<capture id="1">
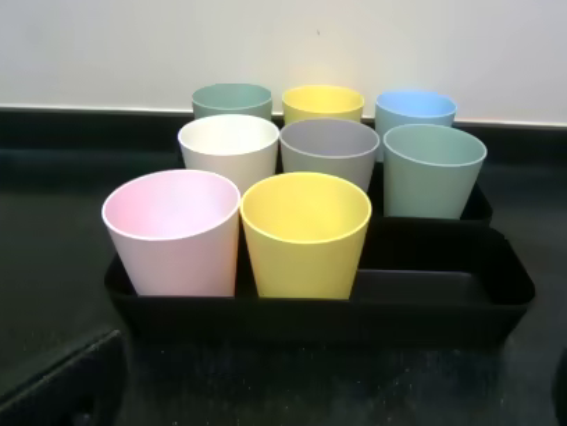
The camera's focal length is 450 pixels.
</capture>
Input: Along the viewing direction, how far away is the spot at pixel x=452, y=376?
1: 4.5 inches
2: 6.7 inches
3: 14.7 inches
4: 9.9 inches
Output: 4
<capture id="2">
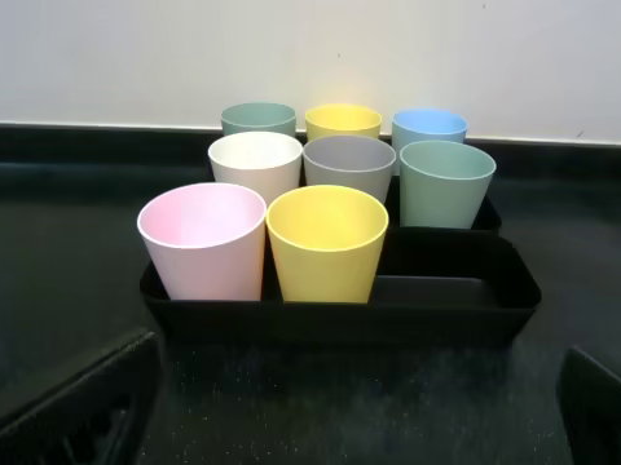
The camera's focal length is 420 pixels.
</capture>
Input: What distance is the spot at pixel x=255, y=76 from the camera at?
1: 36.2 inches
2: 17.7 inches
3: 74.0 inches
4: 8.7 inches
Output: 2
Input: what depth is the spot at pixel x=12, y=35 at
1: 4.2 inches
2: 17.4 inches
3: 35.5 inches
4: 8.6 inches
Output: 2
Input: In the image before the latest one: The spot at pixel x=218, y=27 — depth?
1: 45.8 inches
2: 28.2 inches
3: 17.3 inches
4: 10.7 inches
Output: 3
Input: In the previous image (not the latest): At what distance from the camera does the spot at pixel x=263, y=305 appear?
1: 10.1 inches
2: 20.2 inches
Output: 1
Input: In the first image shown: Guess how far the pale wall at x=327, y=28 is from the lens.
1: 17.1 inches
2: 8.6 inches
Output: 1
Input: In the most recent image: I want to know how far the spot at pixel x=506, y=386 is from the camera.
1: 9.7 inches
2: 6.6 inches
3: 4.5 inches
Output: 1
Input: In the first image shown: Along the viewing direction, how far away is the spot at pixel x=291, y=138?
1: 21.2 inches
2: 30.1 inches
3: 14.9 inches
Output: 3
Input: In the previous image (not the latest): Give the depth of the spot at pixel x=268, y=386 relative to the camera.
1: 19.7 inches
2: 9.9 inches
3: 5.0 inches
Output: 2
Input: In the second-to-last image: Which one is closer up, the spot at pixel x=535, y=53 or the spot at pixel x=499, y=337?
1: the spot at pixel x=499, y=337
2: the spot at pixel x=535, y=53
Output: 1
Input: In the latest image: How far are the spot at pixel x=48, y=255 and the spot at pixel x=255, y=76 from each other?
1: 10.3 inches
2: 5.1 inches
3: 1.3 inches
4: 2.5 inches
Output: 1
